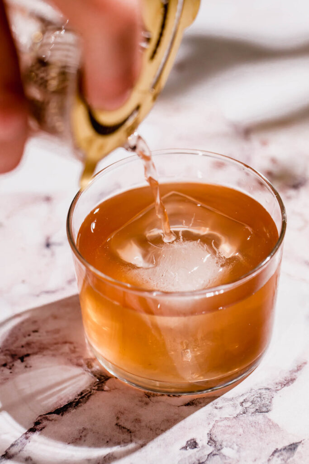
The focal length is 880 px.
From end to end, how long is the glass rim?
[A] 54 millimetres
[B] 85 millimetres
[B]
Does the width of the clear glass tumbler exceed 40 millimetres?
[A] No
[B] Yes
[B]
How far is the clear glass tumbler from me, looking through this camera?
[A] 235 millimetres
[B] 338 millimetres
[B]
